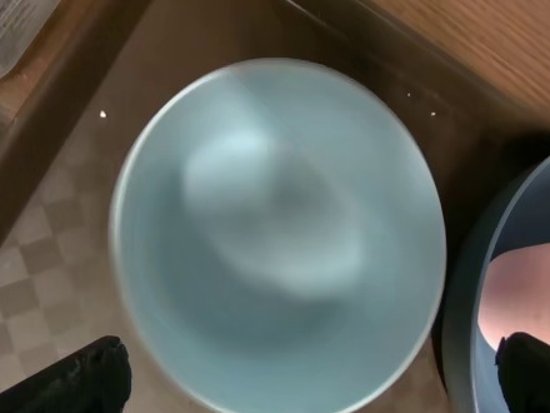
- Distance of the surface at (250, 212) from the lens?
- roughly 16.8 cm
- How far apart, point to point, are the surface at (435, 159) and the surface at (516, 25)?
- roughly 11.1 cm
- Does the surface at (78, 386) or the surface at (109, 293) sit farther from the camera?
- the surface at (109, 293)
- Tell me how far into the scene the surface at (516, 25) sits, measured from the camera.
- roughly 23.7 cm
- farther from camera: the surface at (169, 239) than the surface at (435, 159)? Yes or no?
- no
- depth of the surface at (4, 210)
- roughly 16.0 cm
